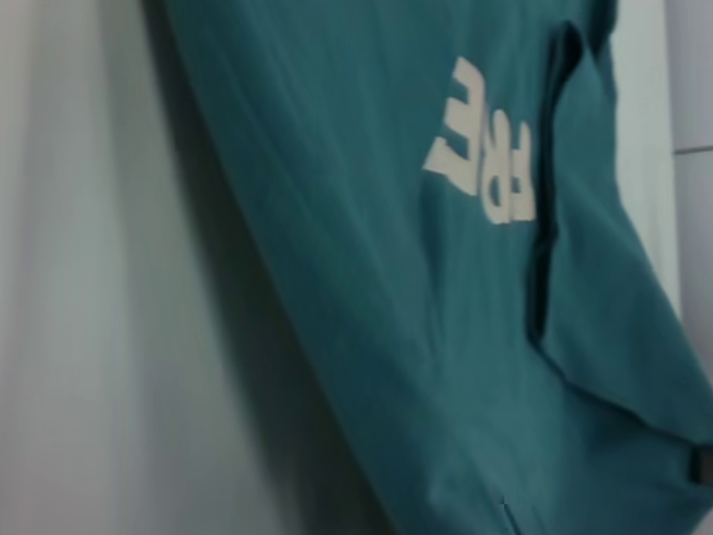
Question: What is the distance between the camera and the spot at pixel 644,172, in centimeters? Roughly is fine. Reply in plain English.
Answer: The camera is 75 cm from the spot at pixel 644,172.

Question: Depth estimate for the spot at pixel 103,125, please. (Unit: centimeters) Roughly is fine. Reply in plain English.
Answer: Estimated at 18 cm.

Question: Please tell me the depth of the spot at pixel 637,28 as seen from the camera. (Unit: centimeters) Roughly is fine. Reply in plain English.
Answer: I'd say 76 cm.

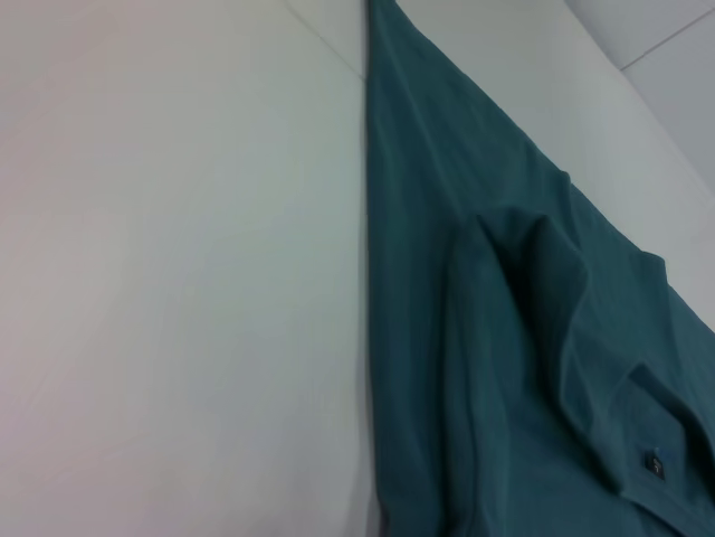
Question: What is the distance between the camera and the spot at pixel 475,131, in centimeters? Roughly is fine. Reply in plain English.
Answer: The camera is 44 cm from the spot at pixel 475,131.

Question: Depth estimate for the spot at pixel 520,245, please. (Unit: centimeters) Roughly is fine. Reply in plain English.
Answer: Estimated at 33 cm.

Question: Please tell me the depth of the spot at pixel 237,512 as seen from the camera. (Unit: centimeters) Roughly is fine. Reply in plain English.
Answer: I'd say 19 cm.

